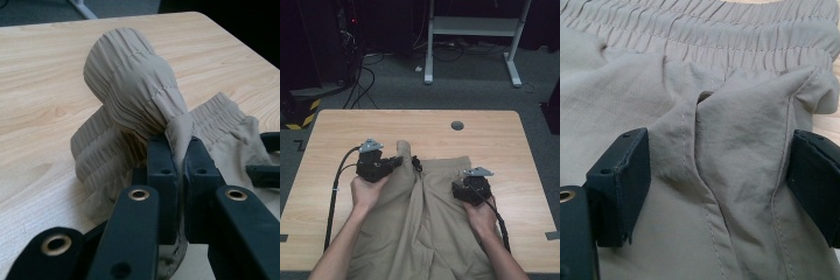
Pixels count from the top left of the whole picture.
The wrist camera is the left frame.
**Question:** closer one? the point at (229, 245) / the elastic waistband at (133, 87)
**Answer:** The point at (229, 245)

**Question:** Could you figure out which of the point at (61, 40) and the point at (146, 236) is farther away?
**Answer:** The point at (61, 40)

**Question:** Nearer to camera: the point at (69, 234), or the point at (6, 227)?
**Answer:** The point at (69, 234)

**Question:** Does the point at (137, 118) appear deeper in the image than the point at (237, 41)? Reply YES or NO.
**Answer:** NO

